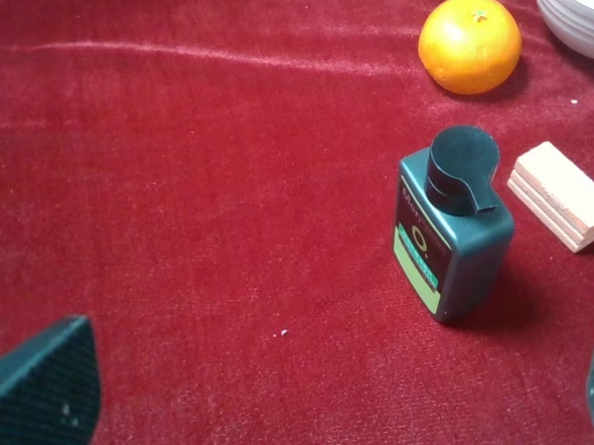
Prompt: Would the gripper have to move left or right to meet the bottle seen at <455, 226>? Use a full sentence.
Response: Relative to the end effector, the bottle seen at <455, 226> falls on the right.

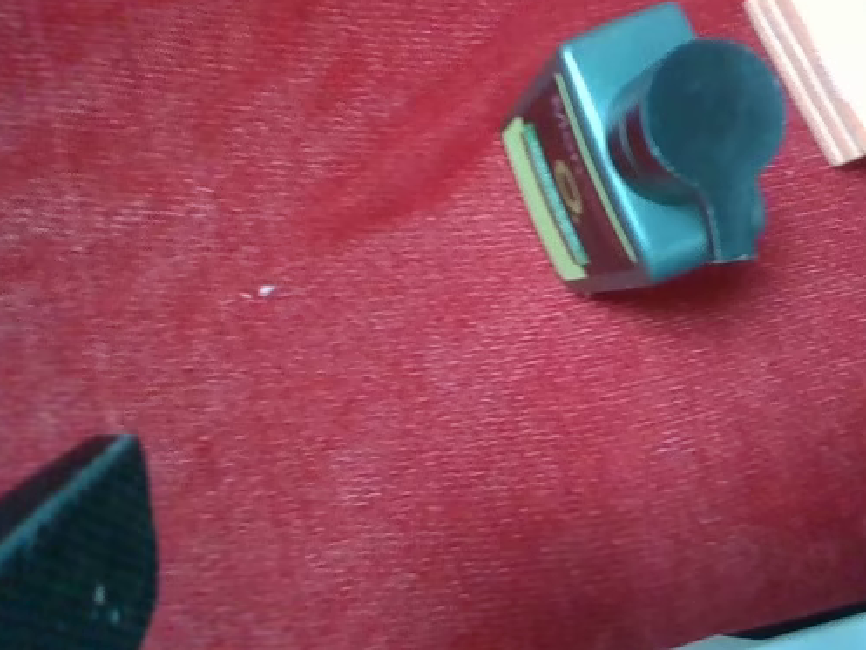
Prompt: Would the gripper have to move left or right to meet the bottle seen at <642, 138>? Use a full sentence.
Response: Relative to the end effector, the bottle seen at <642, 138> falls on the right.

